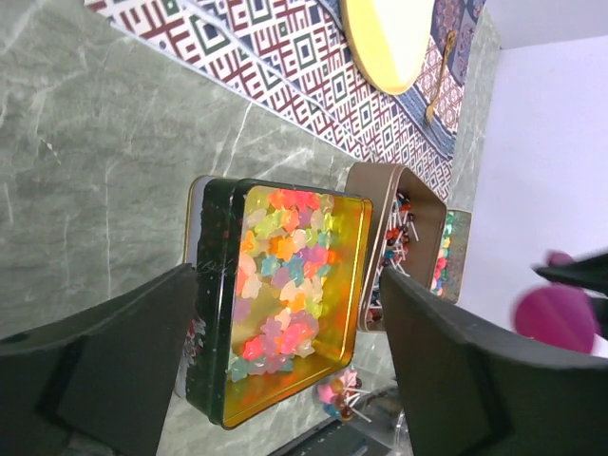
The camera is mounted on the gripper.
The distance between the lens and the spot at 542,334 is 25.1 cm.
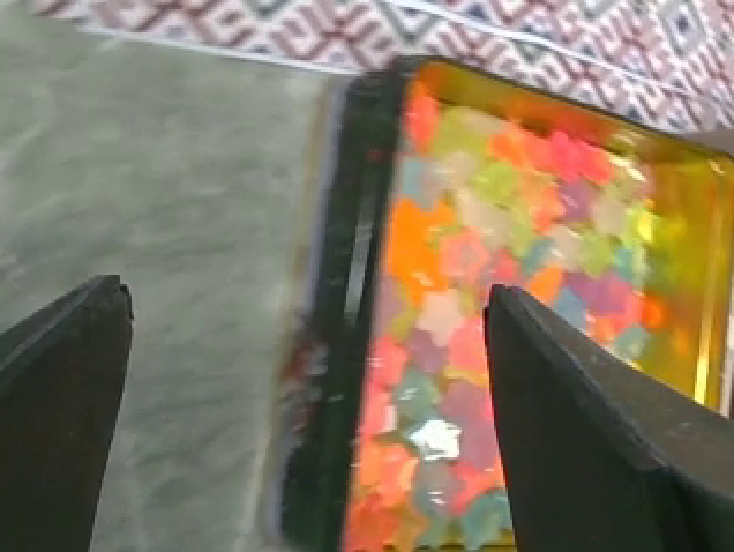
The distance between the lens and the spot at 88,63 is 27.8 cm.
